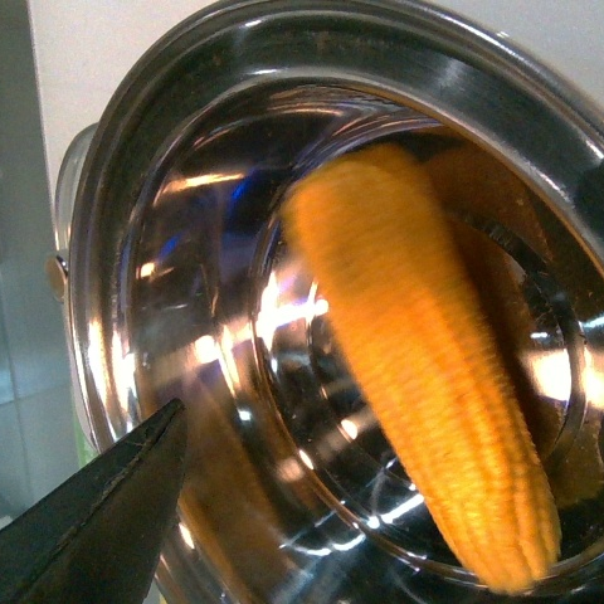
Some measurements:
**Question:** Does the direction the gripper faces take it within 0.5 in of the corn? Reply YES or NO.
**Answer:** NO

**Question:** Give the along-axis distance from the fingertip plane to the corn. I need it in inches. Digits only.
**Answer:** 2

